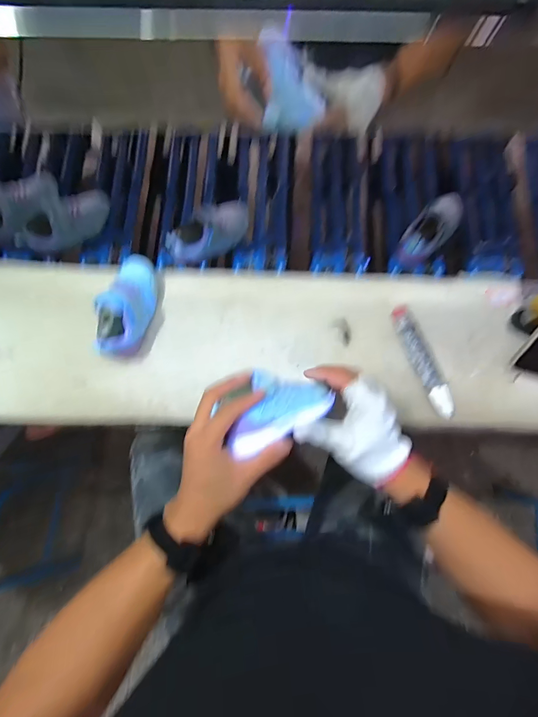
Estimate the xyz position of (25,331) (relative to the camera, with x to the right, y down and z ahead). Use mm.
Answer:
(-376, -42, 536)

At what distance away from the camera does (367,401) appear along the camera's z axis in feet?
1.306

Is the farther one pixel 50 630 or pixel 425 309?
pixel 425 309

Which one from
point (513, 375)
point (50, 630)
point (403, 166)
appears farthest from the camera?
point (403, 166)

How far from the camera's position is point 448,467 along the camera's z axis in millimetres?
1127

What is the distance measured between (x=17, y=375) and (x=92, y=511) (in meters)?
0.860

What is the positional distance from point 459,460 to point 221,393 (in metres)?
1.036

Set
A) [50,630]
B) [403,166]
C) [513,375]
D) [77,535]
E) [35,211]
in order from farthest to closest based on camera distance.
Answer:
[77,535] → [403,166] → [35,211] → [513,375] → [50,630]

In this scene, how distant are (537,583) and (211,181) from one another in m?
0.756

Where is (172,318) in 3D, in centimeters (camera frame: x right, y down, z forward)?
(-14.7, -6.1, 52.9)

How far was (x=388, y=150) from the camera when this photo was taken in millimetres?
639

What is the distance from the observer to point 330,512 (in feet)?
2.019

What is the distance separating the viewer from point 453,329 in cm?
51.4

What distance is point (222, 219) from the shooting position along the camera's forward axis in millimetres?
582

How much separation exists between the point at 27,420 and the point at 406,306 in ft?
1.860

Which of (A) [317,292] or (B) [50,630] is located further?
(A) [317,292]

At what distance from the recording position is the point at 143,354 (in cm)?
51.6

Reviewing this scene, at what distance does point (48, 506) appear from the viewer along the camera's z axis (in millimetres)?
1092

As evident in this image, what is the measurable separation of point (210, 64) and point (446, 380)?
2.189ft

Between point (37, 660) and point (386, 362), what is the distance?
494mm

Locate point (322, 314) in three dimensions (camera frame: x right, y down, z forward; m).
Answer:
(0.081, -0.067, 0.525)

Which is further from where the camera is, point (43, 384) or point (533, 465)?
point (533, 465)

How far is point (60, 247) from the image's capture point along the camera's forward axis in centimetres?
59.8
